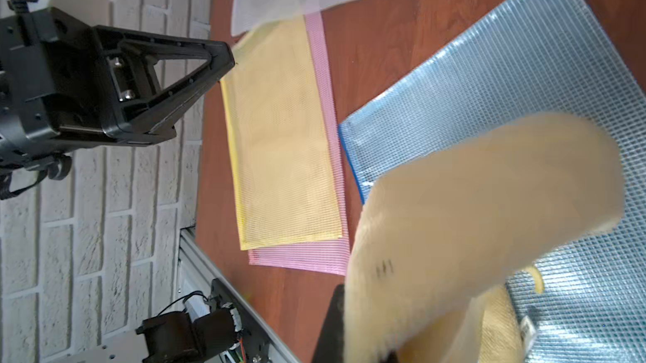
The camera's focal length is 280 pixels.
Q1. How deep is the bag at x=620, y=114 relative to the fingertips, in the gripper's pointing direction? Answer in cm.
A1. 11 cm

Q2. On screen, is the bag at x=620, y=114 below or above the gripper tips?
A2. above

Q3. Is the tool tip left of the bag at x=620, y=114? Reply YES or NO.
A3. YES

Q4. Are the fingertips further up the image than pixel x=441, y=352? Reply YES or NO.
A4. YES

